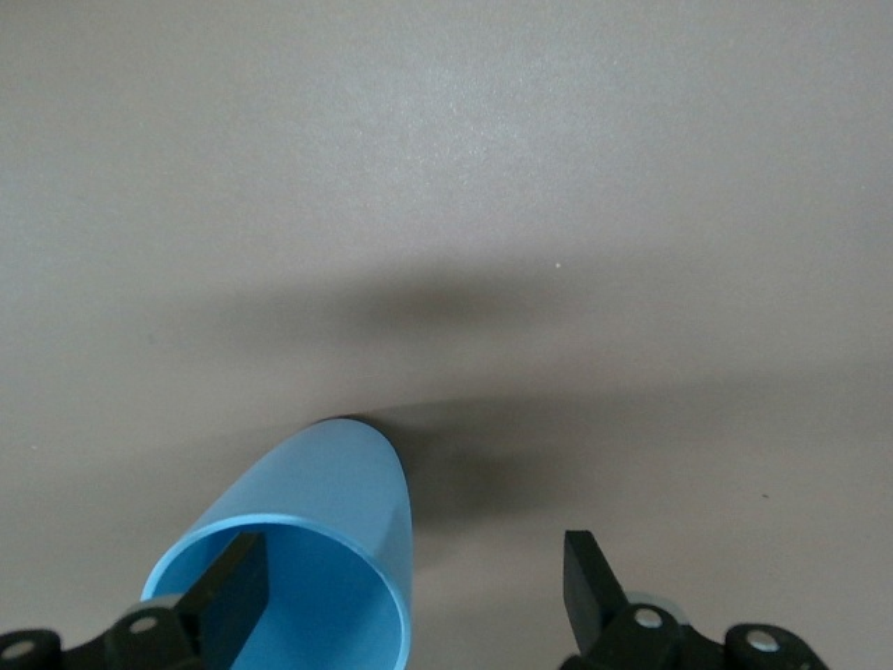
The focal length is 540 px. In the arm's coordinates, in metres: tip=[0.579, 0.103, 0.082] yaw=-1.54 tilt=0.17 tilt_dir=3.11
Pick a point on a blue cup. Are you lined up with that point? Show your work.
Blue cup: pixel (327, 499)
Spot straight below the gripper: (430, 425)
Offset right in the picture ≈ -0.028 m
Offset up in the picture ≈ 0.015 m (as if seen from straight overhead; perspective puts the point's pixel below the landing spot)
Picture right, in the arm's axes = (cos(yaw), sin(yaw)) = (cos(-1.54), sin(-1.54)) = (0.031, -1.000)
Picture up, in the arm's axes = (-sin(yaw), cos(yaw)) = (1.000, 0.031)
Move = offset right · picture right + offset up · picture up = -0.028 · (0.031, -1.000) + 0.015 · (1.000, 0.031) = (0.014, 0.028) m
Target = tip + move = (0.579, 0.103) + (0.014, 0.028) = (0.593, 0.131) m
Distance to move = √(0.014² + 0.028²) = 0.031 m
Lined up (within 0.02 m)? 0.031 ≥ 0.02, so no
